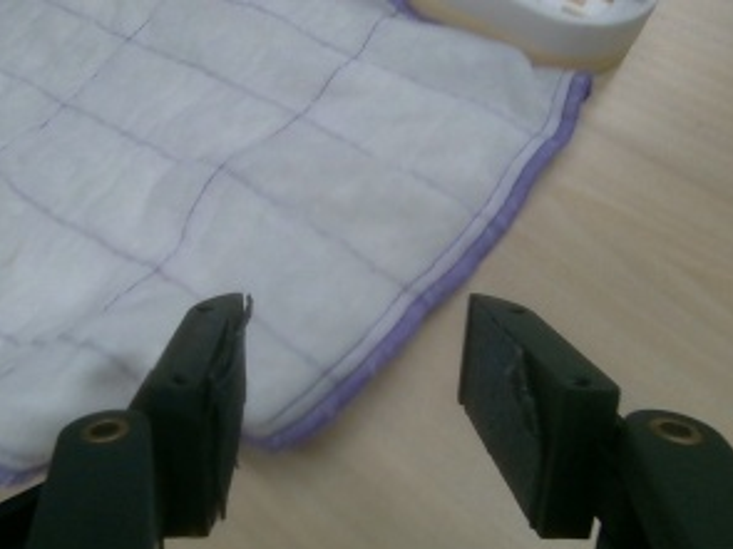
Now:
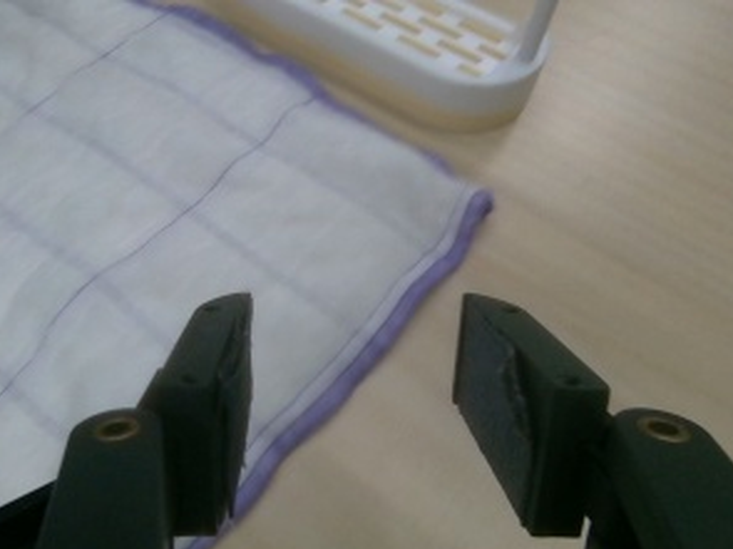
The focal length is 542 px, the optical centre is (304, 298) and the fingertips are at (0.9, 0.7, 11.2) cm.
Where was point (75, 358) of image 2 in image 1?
[217, 244]
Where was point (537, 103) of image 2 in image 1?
[644, 47]
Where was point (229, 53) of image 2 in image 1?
out of view
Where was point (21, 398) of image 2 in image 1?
[170, 279]
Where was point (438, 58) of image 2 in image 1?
[543, 0]
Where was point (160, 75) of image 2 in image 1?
[247, 1]
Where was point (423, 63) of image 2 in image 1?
[528, 3]
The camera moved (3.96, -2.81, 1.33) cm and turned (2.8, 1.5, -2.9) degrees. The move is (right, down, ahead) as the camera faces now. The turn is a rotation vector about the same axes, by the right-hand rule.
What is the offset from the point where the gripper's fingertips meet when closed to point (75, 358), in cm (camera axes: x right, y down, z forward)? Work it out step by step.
In image 1: (217, 244)
Lens distortion: small
With the camera's turn undone = (217, 244) rotated by (-2.8, -1.5, 2.9) degrees = (205, 266)
Parallax in x = 205 − 75 = 130 px
Pixels from centre = 205 − 304 = -99 px
Depth = (focal length × move right − pixels from centre × move ahead) / parallax = (542 × 3.96 − (-99) × 1.33) / 130 = (2146.32 − (-131.67)) / 130 = 2277.99 / 130 = 17.5 cm
Right of the camera = (x − centre x) × depth / focal length = (75 − 304) × 17.5 / 542 = -7.4 cm
Down from the camera = (y − centre y) × depth / focal length = (358 − 298) × 17.5 / 542 = 1.9 cm
From the fingertips = (right, down, depth) − fingertips = (-7.4, 1.9, 17.5) − (0.9, 0.7, 11.2) = (-8.3, 1.2, 6.3) cm
Between the fingers? no
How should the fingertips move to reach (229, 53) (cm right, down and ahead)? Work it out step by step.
In image 1: out of view, so can't triangulate
Depth ≈ 25.2 cm
Right of the camera = (x − centre x) × depth / focal length = (229 − 304) × 25.2 / 542 = -3.5 cm
Down from the camera = (y − centre y) × depth / focal length = (53 − 298) × 25.2 / 542 = -11.4 cm
From the fingertips = (right, down, depth) − fingertips = (-3.5, -11.4, 25.2) − (0.9, 0.7, 11.2) = (-4.4, -12.1, 14.0) cm
Between the fingers? no
